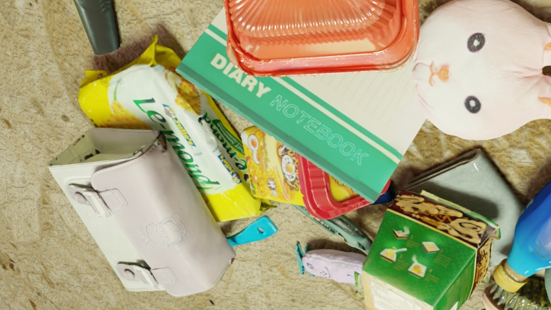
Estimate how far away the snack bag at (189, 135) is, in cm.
72.2
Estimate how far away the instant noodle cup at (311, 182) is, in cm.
61.2
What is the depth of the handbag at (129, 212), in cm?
70.2
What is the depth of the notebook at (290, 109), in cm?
53.8
